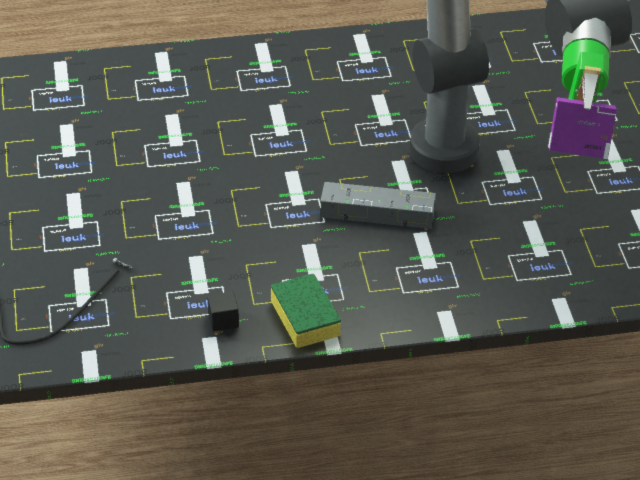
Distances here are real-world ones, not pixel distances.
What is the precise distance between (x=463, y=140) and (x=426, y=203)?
0.168 meters

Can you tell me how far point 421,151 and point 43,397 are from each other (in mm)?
757

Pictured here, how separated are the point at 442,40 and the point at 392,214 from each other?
0.285m

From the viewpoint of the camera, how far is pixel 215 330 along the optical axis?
2687 millimetres

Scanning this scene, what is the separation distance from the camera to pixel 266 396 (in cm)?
343.1

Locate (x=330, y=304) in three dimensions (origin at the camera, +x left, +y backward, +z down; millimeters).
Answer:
(-16, -2682, 96)

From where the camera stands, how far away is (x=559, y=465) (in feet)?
10.865

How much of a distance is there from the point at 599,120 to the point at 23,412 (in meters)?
1.426

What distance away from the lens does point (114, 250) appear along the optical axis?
281.7 cm

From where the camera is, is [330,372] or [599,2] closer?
[599,2]

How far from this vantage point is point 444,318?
8.900 feet

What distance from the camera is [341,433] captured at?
11.037ft

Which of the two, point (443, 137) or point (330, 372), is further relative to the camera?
point (330, 372)

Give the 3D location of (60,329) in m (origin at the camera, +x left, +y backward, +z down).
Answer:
(0.387, -2.681, 0.133)

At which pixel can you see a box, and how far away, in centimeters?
[377,205], 284.6 centimeters

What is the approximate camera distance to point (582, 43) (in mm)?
2516

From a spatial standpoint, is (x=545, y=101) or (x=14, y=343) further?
(x=545, y=101)

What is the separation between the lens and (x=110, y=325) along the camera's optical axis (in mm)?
2695
